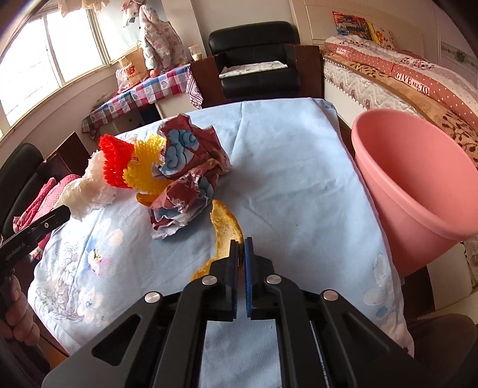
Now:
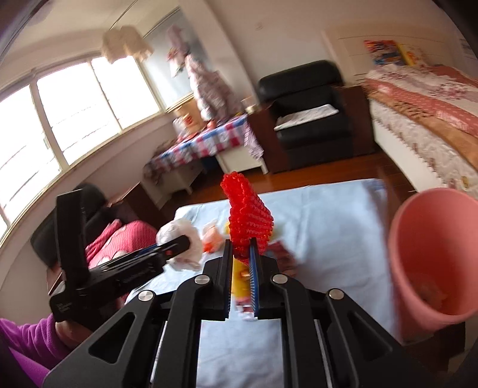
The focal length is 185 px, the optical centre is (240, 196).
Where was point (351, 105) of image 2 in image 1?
[302, 61]
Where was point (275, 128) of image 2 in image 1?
[219, 76]
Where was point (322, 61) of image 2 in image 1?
[280, 22]
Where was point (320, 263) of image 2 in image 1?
[260, 166]
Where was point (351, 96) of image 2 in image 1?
[304, 53]
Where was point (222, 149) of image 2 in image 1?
[162, 97]
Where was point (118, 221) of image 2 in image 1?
[53, 179]
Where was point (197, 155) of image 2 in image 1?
[136, 104]
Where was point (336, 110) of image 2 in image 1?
[286, 65]
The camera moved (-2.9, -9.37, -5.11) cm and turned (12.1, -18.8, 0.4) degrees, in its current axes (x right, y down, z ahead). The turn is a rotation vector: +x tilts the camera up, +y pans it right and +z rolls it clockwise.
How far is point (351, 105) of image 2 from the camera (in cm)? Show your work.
Match in image 1: (302, 61)
Lens distortion: too large to triangulate
Estimated depth ~ 99.4 cm
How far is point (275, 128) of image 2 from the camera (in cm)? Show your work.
Match in image 1: (219, 76)
Lens distortion: too large to triangulate
Estimated depth ~ 128.6 cm
